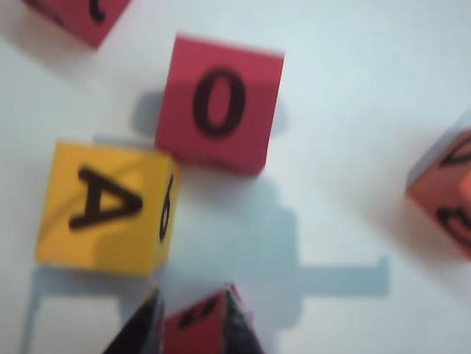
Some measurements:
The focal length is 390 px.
### If the gripper were lined up over the pinkish-red block at column 221, row 88 but meant to reach the yellow block at column 122, row 236, which way should it shift in the image, right or left?
left

### Suppose the red cube at column 214, row 326 was accidentally set down in the orange block at column 456, row 190's spot. To return it, should it go left or right in this view?
left

### If the robot clears objects from right to left in the image, which does it pick first, the orange block at column 456, row 190 or the yellow block at column 122, row 236?
the orange block

